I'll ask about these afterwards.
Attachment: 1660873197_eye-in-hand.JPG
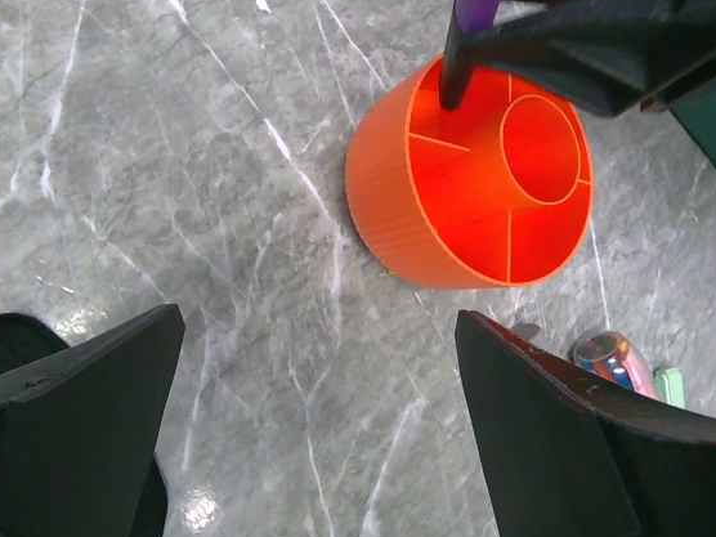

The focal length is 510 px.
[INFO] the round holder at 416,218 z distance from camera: 27.4 centimeters
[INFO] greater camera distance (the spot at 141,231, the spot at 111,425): The spot at 141,231
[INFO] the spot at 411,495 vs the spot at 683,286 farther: The spot at 683,286
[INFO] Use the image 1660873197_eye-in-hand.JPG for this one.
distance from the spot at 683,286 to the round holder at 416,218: 37.6 centimeters
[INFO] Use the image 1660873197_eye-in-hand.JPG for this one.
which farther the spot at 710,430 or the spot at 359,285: The spot at 359,285
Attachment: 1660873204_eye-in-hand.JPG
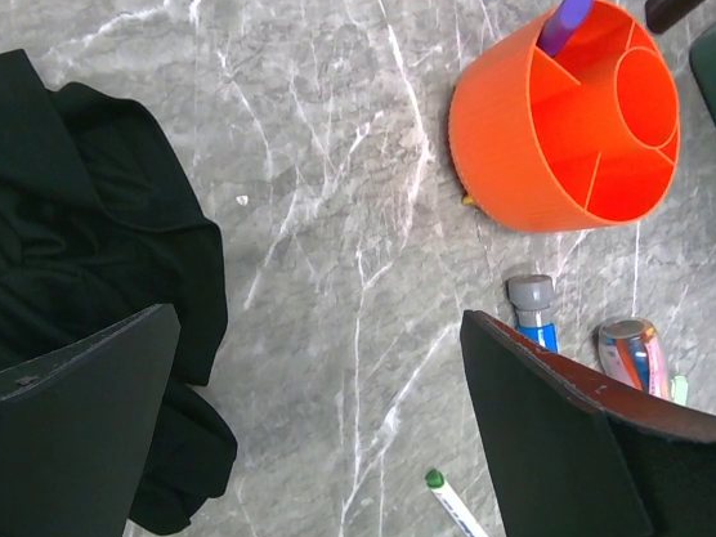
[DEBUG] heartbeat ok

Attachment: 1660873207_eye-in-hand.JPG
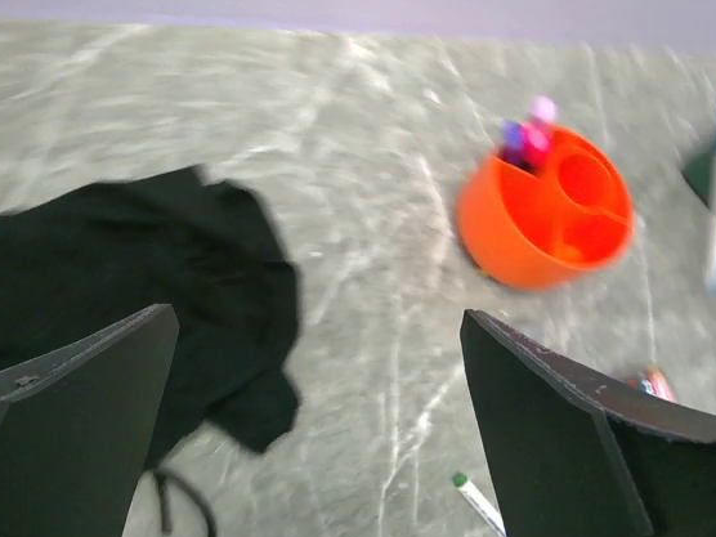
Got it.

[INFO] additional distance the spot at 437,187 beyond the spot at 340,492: 13.6 centimeters
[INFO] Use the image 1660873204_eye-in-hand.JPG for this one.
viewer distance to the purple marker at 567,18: 27.5 centimeters
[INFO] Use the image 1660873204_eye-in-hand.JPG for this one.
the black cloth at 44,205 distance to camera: 22.8 centimeters
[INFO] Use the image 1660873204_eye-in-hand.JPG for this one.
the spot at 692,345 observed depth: 52.3 centimeters
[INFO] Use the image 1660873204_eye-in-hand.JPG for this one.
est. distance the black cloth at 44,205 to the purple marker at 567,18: 28.6 centimeters
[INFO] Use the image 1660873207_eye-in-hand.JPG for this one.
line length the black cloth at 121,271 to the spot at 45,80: 24.0 centimeters
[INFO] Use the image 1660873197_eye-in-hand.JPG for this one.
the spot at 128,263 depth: 29.2 centimeters
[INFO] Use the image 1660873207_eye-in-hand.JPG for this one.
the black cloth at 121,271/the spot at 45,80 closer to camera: The black cloth at 121,271
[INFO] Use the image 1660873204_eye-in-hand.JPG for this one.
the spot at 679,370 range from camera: 51.1 centimeters
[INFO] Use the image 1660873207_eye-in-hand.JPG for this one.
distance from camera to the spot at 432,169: 55.1 centimeters
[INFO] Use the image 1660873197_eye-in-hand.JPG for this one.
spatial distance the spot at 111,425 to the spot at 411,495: 29.6 centimeters
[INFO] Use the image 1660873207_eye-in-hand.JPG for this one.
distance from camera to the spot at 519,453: 10.5 centimeters
